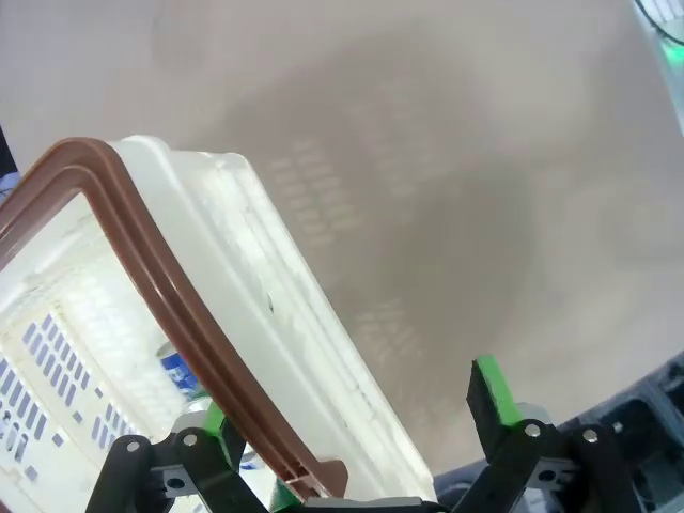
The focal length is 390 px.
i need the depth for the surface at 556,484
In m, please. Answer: About 0.081m.
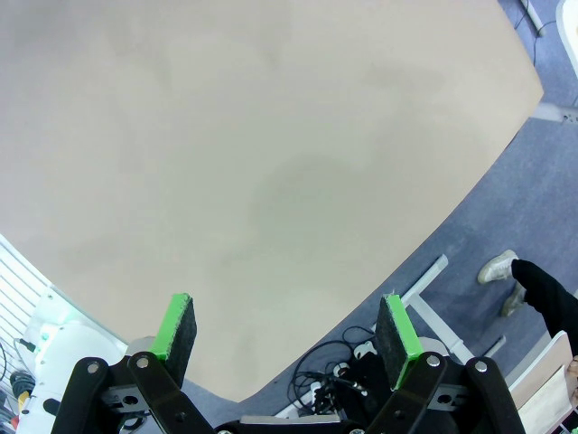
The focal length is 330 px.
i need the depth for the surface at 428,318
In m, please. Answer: About 1.293m.
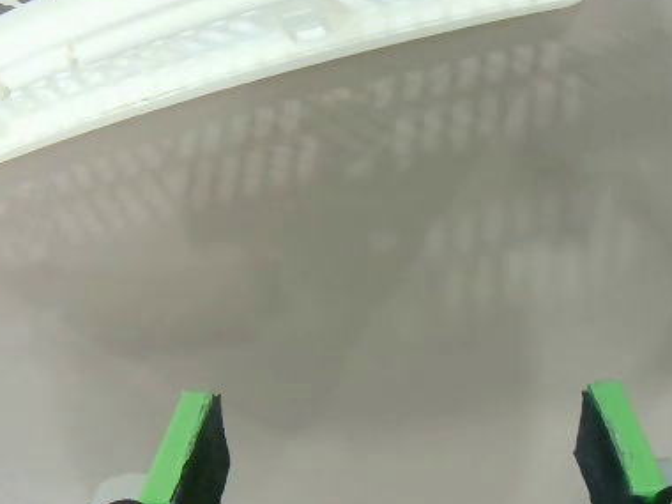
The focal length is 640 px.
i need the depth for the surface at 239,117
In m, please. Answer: About 0.255m.
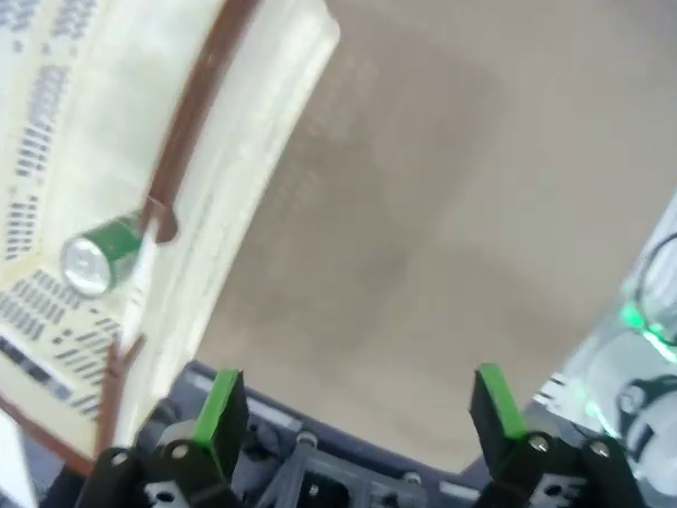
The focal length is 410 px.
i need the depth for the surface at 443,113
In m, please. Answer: About 0.334m.
